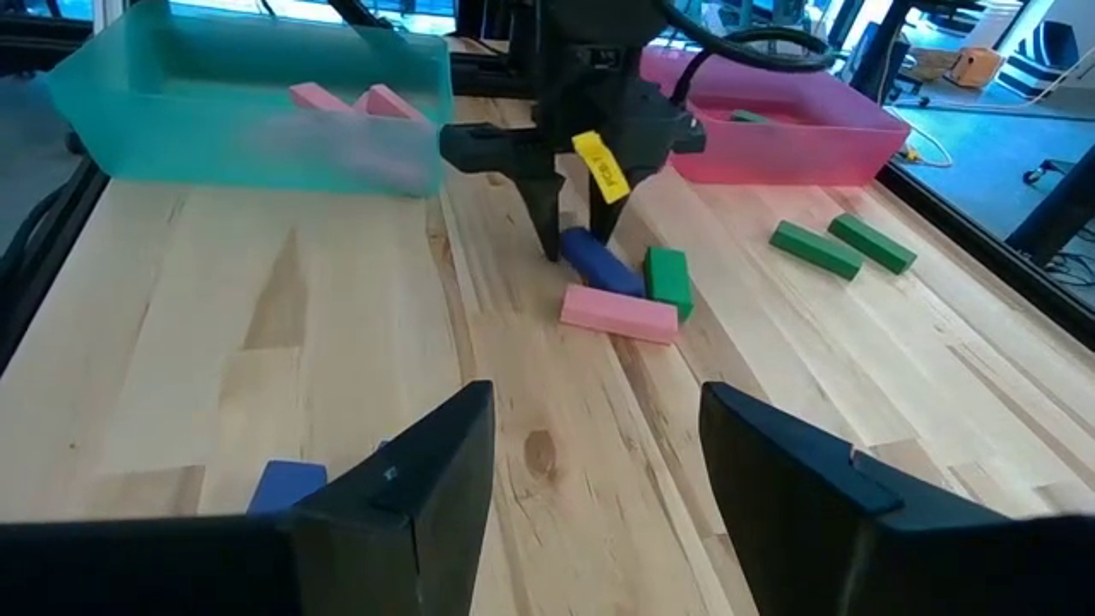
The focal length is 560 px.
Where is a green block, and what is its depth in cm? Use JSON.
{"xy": [815, 248], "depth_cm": 46.4}
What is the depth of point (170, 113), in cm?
36.0
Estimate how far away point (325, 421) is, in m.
0.278
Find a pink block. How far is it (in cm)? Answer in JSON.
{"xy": [603, 310], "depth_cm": 35.7}
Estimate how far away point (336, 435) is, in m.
0.273
